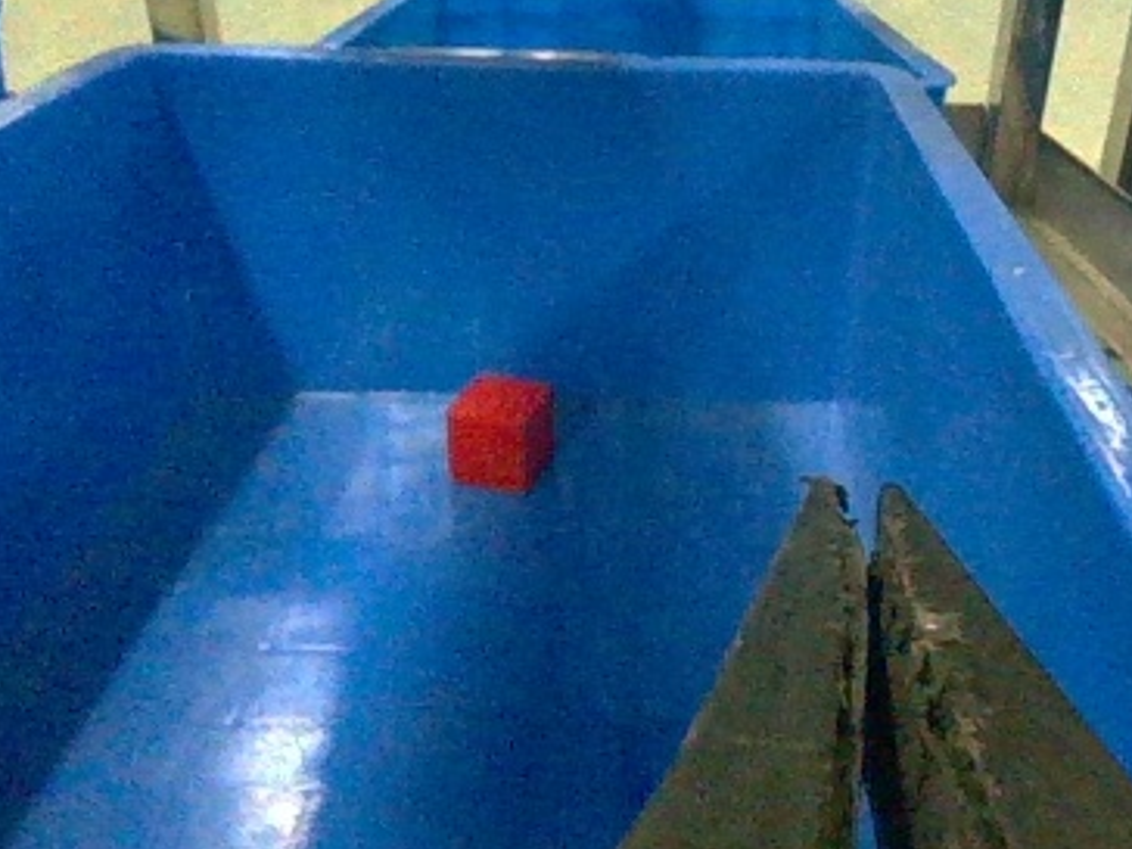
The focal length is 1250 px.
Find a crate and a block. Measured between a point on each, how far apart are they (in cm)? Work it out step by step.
Crate: pixel (1043, 368), depth ~ 27.6 cm
Block: pixel (499, 433), depth ~ 52.4 cm
Offset in the image plane ~ 17.6 cm
Depth offset = 52.4 - 27.6 = 24.8 cm
Distance = sqrt(offset in the image plane**2 + depth offset**2) = sqrt(17.6**2 + 24.8**2) = 30.4 cm
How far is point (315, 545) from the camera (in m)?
0.497
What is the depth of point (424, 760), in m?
0.398
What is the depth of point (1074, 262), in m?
0.868
